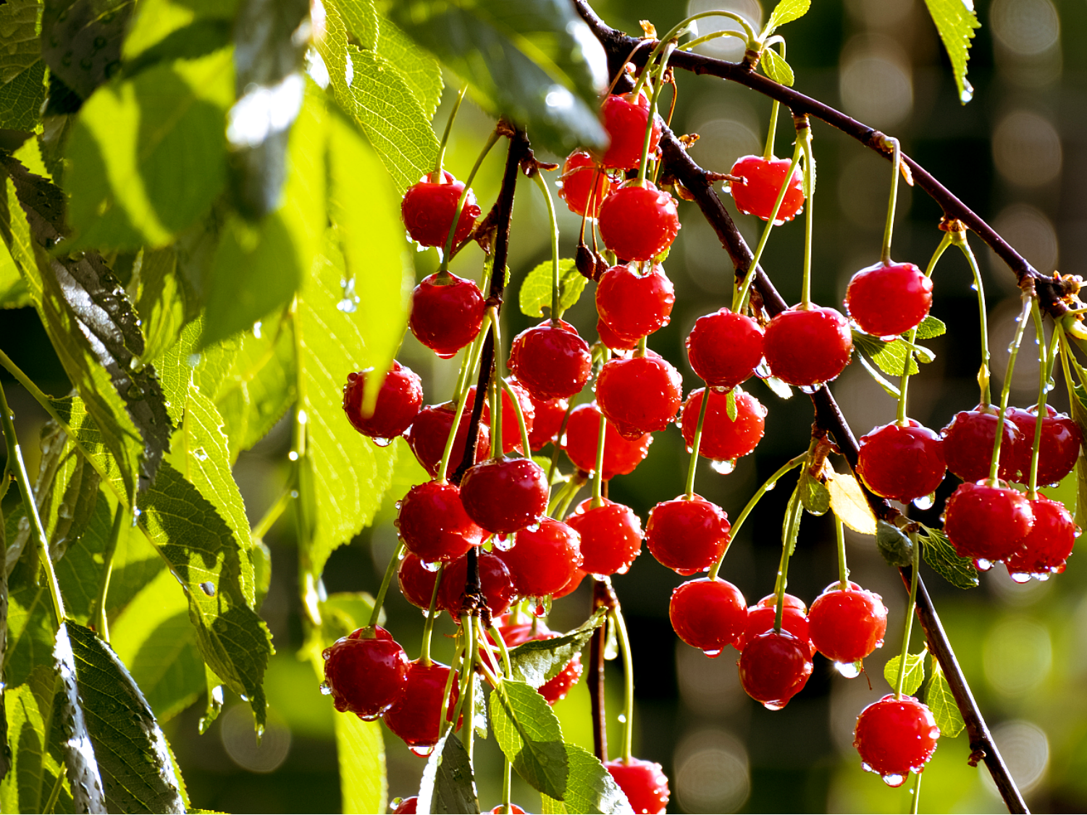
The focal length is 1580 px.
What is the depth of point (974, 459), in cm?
34.4
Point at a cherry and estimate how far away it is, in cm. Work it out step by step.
Location: (365, 672)
Edges: (359, 716), (375, 625)
Size in the image = sqrt((375 - 359)^2 + (716 - 625)^2) = 92 px
Real size: about 2.0 cm
Depth = focal length * real size / size in the image = 1580 * 2.0 / 92 = 34.3 cm
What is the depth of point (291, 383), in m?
0.42
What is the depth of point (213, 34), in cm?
22.6
